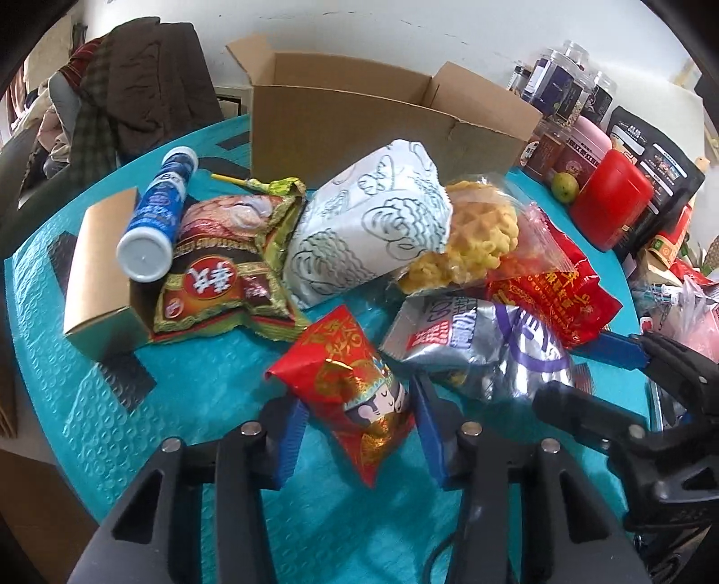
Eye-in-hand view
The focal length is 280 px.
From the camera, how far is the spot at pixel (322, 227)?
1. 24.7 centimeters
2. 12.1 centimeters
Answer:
2
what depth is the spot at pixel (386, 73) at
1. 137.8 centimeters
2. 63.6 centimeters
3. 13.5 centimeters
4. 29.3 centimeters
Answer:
4
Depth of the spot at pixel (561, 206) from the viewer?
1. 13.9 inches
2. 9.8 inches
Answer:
1
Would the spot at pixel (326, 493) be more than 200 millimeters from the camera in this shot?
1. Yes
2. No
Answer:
2
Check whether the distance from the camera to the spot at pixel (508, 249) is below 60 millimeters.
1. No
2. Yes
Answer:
1
